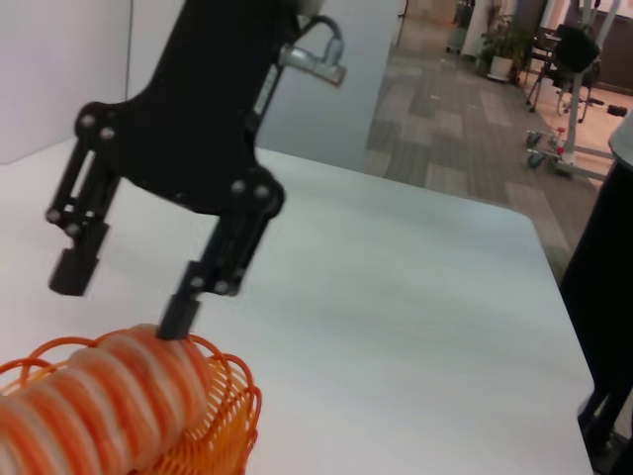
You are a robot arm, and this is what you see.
Question: What's the camera depth reading for the spot at (x=263, y=318) in meters?
Answer: 0.45

Question: How far into the scene is the spot at (x=295, y=453), counting from the camera in meters?
Answer: 0.34

Question: Quick check: how far is the spot at (x=295, y=453) from the spot at (x=572, y=160) in meters?
Answer: 3.56

Question: How far is the spot at (x=212, y=396) away from the spot at (x=535, y=98) in meters?
Answer: 5.07

Question: What's the depth to the spot at (x=535, y=98) in meters?
Answer: 4.89

Question: Would you say the spot at (x=479, y=97) lies more than 6.9 m from where the camera is?
Answer: no

